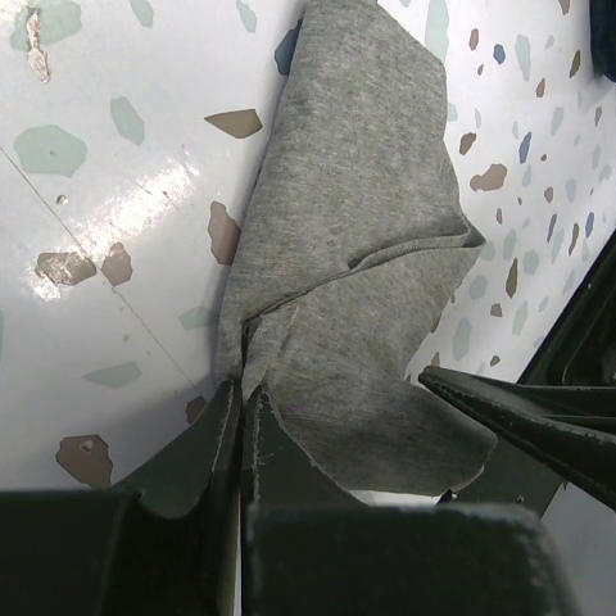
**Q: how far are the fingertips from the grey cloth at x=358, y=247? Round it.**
~6 cm

